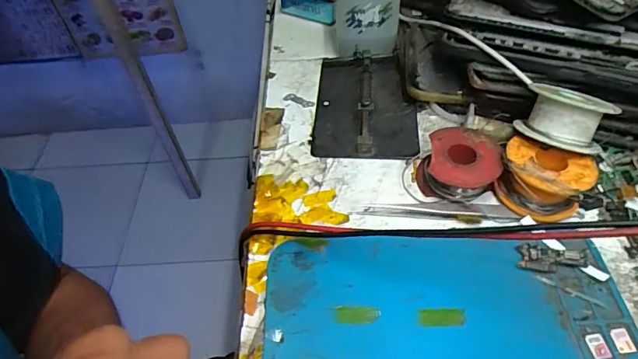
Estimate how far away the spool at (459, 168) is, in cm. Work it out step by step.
Edges: (416, 167), (503, 167)
Actual size ~ 5.9 cm
Size in the image = 503 - 416 = 87 px
Focal length ~ 450 px
Depth = focal length * actual size / size in the image = 450 * 5.9 / 87 = 30.5 cm
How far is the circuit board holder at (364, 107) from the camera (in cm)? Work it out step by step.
Edges: (315, 109), (416, 108)
Actual size ~ 8.1 cm
Size in the image = sqrt((416 - 315)**2 + (109 - 108)**2) = 101 px
Depth = focal length * actual size / size in the image = 450 * 8.1 / 101 = 36.1 cm
